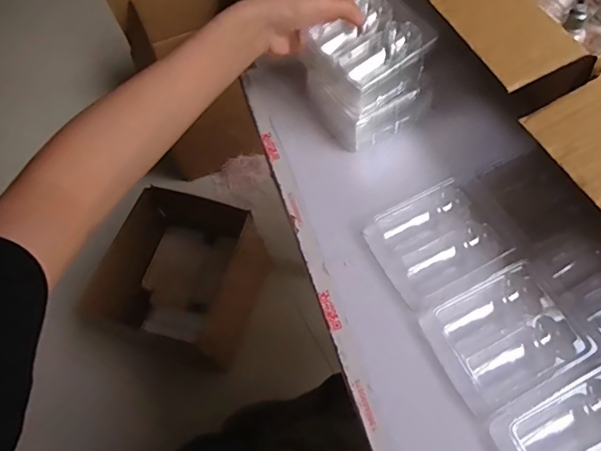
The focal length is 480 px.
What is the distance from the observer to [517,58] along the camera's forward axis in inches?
15.39

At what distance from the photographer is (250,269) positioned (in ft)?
3.770

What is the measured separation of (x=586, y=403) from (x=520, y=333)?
0.064 metres

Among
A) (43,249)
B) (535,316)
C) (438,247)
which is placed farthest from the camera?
(438,247)

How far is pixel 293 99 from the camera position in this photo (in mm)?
512

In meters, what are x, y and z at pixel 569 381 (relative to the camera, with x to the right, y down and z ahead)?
(0.197, 0.115, 0.335)

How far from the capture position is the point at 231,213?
1.252 m

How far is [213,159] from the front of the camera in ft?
4.843

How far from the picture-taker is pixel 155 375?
1.078m

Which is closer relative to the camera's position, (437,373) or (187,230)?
(437,373)

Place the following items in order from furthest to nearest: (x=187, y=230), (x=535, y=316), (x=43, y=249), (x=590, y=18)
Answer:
(x=187, y=230) > (x=590, y=18) > (x=535, y=316) > (x=43, y=249)

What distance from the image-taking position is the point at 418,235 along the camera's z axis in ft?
1.338

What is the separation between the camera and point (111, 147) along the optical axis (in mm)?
372

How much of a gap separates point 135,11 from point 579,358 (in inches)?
52.82

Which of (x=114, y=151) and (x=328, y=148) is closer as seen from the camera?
(x=114, y=151)

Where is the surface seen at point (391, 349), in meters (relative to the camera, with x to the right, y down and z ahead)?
(0.073, 0.098, 0.375)

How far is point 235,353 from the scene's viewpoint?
1108mm

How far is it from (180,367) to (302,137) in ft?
2.535

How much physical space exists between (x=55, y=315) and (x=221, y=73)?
799 millimetres

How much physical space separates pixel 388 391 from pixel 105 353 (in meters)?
0.861

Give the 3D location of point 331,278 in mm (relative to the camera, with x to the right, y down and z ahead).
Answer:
(27, 45, 408)

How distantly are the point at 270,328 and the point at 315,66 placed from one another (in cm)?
76.6

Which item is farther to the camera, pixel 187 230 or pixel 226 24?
pixel 187 230
